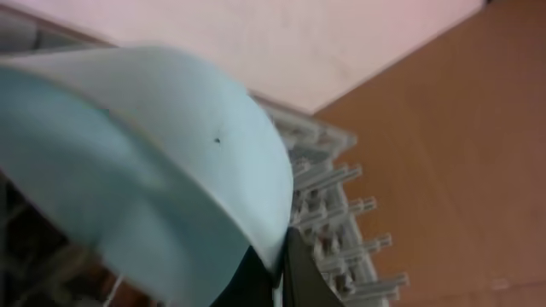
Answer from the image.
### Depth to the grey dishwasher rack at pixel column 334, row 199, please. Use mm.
The grey dishwasher rack at pixel column 334, row 199 sits about 479 millimetres away.

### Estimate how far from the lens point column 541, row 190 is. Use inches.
16.2 inches from the camera.

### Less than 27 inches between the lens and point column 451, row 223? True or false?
True.

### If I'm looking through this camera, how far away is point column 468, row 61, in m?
Roughly 0.476 metres.

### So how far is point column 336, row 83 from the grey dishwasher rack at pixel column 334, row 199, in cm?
Roughly 22.5 centimetres in a straight line.

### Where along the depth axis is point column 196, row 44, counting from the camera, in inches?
About 13.0 inches from the camera.

